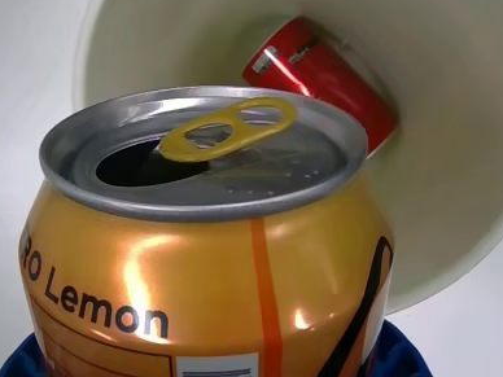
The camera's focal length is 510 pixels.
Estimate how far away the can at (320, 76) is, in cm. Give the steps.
Actual span: about 11.8 cm
Endpoints: (264, 43), (395, 120)
Span in pixels = sqrt((395 - 264)^2 + (120 - 43)^2) = 152 px
Distance from the camera = focal length * actual span / span in pixels = 510 * 11.8 / 152 = 39.6 cm
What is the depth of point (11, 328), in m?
0.48
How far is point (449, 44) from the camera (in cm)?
28.4
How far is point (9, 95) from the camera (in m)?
0.49
